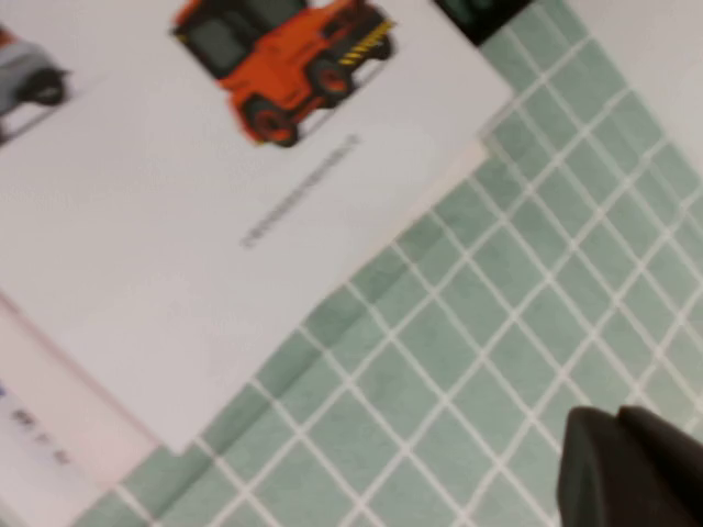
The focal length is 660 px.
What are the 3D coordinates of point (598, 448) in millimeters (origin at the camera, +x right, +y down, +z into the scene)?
(37, 26, 96)

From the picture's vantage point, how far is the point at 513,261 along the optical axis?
43.9 centimetres

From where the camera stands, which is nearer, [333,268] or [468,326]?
[333,268]

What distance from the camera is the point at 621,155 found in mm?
514

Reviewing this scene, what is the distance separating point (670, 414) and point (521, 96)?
24.8 centimetres

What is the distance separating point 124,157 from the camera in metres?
0.254

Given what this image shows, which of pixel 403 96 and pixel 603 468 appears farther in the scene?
pixel 403 96

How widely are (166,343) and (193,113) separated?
0.305ft

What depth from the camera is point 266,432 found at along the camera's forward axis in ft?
1.108

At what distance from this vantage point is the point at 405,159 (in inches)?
12.04

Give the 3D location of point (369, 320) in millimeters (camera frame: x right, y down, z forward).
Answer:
(16, 28, 380)

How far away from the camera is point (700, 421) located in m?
0.478

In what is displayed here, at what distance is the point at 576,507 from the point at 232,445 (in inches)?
9.73

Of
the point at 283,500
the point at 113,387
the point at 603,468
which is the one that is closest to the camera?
the point at 603,468

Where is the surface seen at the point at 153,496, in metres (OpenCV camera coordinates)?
(-0.088, 0.106, 0.313)

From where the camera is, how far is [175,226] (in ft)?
0.845

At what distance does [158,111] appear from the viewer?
0.263 metres

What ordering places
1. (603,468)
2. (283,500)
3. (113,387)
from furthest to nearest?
1. (283,500)
2. (113,387)
3. (603,468)

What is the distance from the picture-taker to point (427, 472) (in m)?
0.373

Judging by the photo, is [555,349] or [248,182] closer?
[248,182]

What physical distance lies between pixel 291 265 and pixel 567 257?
258 mm

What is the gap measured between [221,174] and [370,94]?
84mm

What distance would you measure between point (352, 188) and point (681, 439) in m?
0.208
